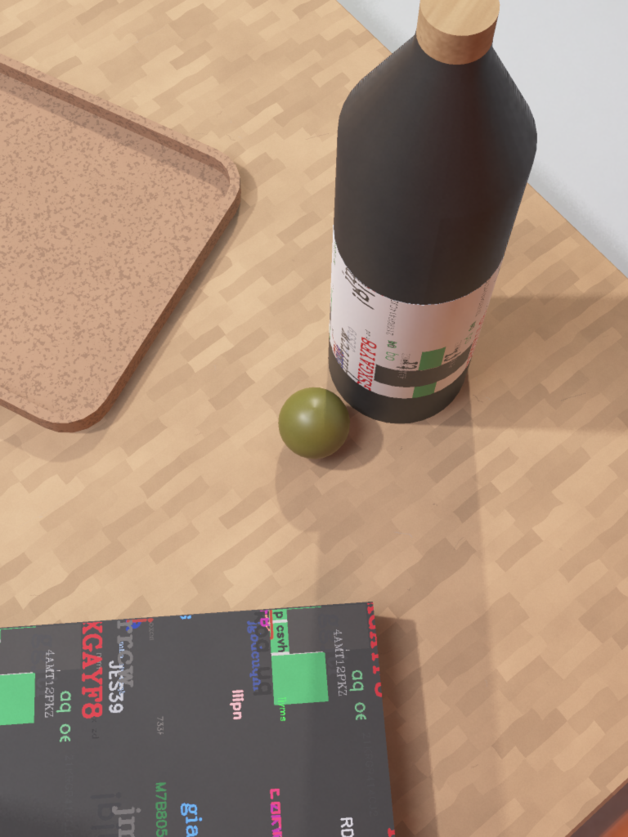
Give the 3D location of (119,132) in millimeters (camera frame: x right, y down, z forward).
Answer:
(-133, -196, 768)

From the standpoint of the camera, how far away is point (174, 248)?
734mm

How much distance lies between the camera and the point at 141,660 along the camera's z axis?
1.968 feet

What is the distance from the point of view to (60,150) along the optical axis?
0.762 m

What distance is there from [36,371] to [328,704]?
27.8 centimetres

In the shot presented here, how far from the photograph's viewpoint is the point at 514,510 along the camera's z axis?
0.670 metres

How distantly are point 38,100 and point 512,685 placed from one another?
0.503m

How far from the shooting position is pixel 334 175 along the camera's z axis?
760mm

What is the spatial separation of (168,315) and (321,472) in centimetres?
14.4

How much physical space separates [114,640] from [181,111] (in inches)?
14.85

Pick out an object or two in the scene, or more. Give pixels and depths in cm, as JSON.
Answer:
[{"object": "ball", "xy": [314, 422], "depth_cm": 64.6}]

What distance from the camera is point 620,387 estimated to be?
0.701m

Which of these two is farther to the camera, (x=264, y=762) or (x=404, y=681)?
(x=404, y=681)

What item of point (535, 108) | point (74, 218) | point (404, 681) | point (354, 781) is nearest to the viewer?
point (354, 781)

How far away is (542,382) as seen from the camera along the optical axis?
70.2 cm

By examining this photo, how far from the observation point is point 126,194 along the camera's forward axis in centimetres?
74.9

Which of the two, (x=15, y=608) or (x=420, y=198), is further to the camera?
(x=15, y=608)

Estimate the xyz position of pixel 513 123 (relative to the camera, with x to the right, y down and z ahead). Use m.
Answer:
(0.083, -0.123, 0.465)
